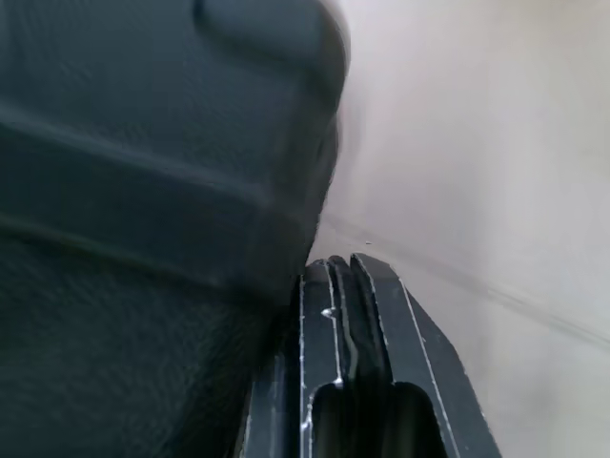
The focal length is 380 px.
### How far away from the viewer does point column 417, row 227 sit in mm?
Estimated at 124 mm.

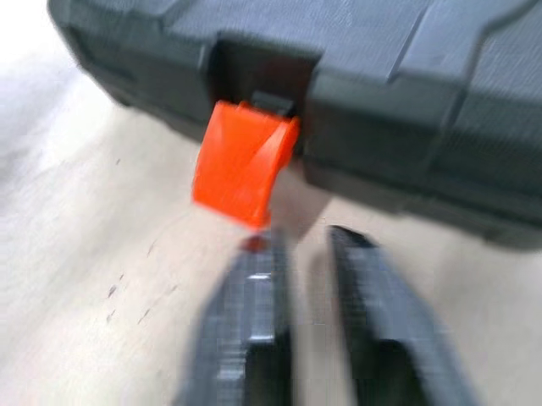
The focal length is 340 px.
### How far away from the viewer does point column 412, row 129 sit in mm?
Estimated at 81 mm.

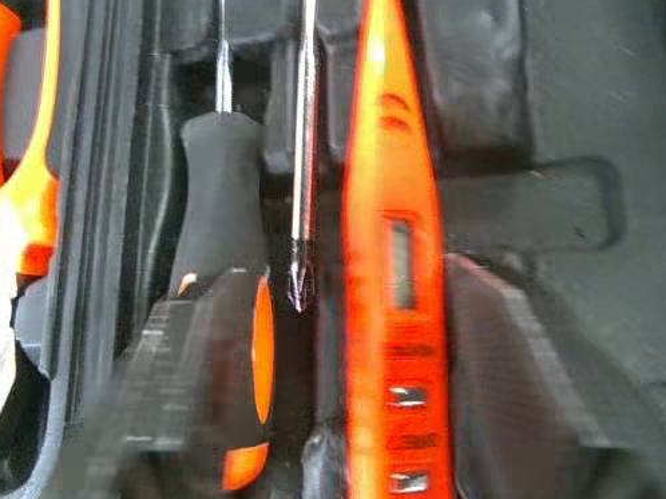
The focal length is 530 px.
### How far away from the viewer does point column 238, row 462 sit in mm?
Estimated at 101 mm.

